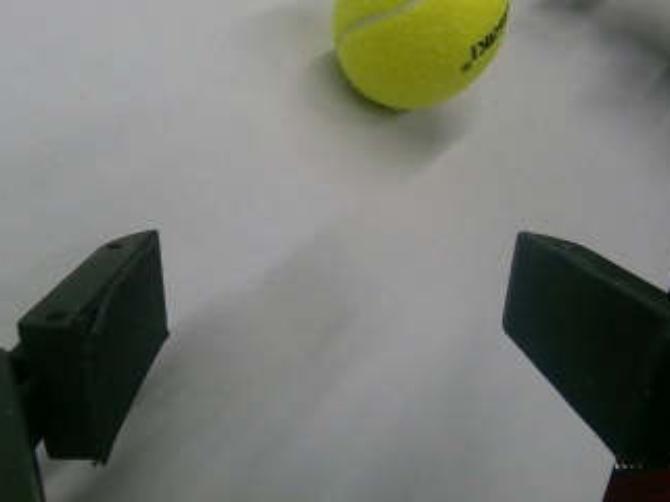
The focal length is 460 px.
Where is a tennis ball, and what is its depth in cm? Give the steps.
Pixel: (417, 47)
Opposite edges: (338, 54), (495, 54)
Apparent size = 495 - 338 = 157 px
True size ≈ 5.8 cm
Depth = focal length * true size / apparent size = 460 * 5.8 / 157 = 17.0 cm
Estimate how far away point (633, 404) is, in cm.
7.0
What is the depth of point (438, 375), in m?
0.146
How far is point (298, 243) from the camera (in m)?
0.154
